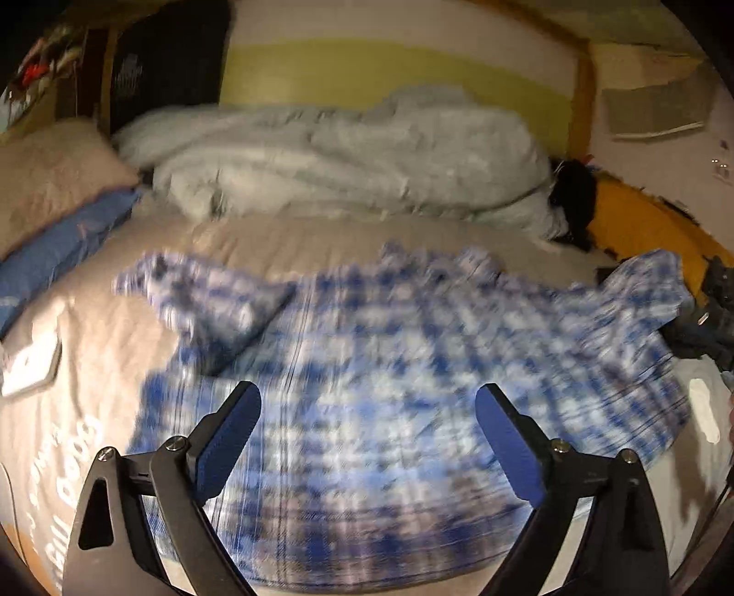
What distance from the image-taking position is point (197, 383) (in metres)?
0.188

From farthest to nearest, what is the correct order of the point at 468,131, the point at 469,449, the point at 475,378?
1. the point at 468,131
2. the point at 475,378
3. the point at 469,449

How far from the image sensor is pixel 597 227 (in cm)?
68.1

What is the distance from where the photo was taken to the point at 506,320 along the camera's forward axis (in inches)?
13.13

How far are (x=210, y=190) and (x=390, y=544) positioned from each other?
676 mm

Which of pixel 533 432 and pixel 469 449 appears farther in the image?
pixel 469 449

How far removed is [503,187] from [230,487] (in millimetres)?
737

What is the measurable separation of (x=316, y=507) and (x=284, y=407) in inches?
3.52

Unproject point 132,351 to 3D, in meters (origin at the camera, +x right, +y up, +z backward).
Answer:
(-0.266, -0.052, -0.237)

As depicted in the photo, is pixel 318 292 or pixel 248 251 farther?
pixel 248 251

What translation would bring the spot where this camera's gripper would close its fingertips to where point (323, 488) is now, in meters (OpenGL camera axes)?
(-0.029, -0.092, -0.034)

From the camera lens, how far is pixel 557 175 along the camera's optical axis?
0.758 metres

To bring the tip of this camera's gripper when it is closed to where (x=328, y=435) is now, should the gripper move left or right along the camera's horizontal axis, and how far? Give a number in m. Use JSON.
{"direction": "left", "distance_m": 0.029}

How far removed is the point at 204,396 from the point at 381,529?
15.8 centimetres

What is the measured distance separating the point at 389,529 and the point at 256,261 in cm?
41.2

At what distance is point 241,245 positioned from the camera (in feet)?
1.537

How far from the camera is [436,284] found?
15.39 inches

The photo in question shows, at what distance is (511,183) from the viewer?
1.896 ft

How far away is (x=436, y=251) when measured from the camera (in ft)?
1.613

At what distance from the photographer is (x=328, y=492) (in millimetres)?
163

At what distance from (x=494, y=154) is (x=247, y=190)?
0.578 metres

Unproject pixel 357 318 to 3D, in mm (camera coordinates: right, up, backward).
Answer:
(-9, -14, -323)

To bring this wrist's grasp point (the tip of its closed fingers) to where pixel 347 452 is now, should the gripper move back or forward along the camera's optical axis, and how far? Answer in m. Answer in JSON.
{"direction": "forward", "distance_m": 0.061}

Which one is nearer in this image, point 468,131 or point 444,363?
point 444,363

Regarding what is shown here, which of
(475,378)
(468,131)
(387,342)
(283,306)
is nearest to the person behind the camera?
(475,378)

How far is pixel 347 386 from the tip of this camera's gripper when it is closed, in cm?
11.8

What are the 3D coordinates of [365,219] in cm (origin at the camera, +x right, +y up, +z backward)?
(0.1, 18.5, -58.4)
